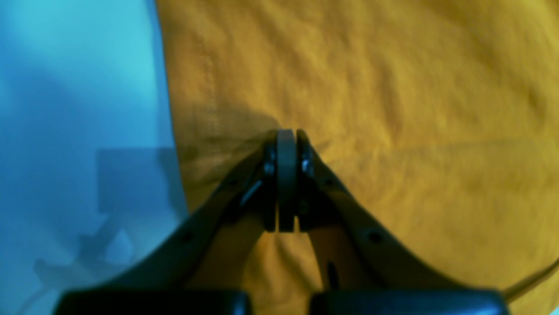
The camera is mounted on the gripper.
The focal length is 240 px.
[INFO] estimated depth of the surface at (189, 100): 12.3 centimeters
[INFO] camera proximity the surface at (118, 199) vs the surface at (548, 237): the surface at (118, 199)
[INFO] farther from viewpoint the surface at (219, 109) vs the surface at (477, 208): the surface at (477, 208)
